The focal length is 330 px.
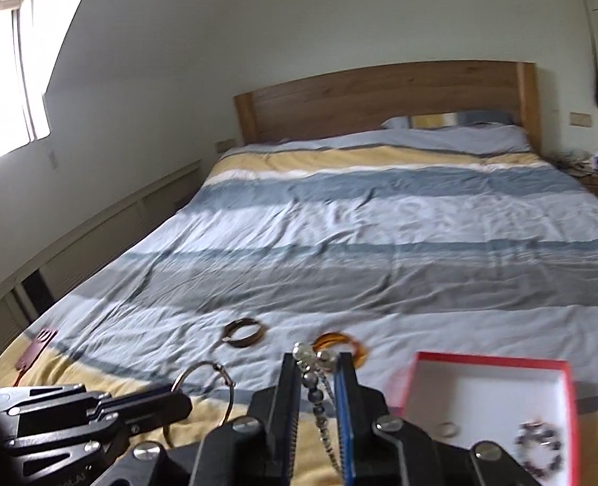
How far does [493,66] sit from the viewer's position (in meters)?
1.361

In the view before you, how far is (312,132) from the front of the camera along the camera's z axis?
1.900 metres

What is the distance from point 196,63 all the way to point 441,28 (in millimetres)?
1610

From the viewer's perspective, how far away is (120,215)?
5.479 ft

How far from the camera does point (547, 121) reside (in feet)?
4.600

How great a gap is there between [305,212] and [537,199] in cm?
73.9

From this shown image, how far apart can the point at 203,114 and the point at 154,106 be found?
1.261ft

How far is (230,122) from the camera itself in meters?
2.112

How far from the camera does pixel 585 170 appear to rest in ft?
3.955

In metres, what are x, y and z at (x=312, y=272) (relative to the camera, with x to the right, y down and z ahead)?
(0.028, 0.061, 0.667)

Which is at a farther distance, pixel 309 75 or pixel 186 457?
pixel 309 75

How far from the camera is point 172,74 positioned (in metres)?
1.994

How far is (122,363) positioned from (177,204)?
176.6cm

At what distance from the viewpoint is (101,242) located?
154.2 centimetres

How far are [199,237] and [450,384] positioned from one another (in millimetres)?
854

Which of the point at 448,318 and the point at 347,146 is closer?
the point at 448,318

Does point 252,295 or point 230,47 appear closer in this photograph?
point 252,295

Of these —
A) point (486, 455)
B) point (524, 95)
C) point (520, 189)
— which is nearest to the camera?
point (486, 455)

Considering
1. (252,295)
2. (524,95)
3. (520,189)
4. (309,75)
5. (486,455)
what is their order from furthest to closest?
(309,75) > (524,95) > (520,189) > (252,295) > (486,455)

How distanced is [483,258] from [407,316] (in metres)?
0.241

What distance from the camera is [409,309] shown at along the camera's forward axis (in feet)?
1.635

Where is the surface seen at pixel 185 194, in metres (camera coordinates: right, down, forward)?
(-0.813, -0.360, 2.211)

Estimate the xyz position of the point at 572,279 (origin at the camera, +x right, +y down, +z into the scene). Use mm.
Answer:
(505, 53, 440)
